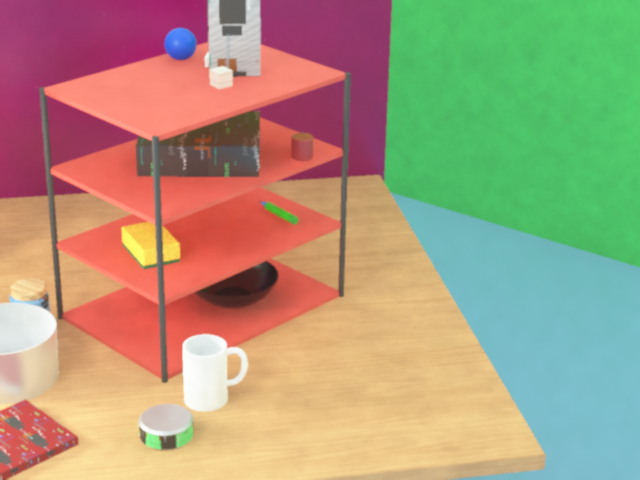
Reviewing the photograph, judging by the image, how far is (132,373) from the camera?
2.24m

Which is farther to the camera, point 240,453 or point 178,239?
point 178,239

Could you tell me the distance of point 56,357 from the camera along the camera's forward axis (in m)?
2.20

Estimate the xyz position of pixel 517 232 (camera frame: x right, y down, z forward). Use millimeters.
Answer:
(650, -25, 4356)

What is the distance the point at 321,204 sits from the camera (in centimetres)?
286.6

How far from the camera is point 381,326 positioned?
7.872 feet

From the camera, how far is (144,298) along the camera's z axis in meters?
2.46

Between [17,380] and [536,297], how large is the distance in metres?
2.15

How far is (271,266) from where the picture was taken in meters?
2.48

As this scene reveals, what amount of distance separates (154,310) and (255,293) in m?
0.19

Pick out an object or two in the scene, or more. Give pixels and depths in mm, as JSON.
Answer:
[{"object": "sponge", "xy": [145, 245], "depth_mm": 2254}, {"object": "can", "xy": [166, 427], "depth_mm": 2040}]

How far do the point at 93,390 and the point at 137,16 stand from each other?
901 millimetres

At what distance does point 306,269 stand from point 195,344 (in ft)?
1.58

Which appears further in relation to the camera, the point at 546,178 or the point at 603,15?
the point at 546,178

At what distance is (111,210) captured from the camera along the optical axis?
9.249 feet

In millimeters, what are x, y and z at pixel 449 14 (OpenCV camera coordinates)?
(414, -720, 4227)

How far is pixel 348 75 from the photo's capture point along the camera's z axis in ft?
7.55
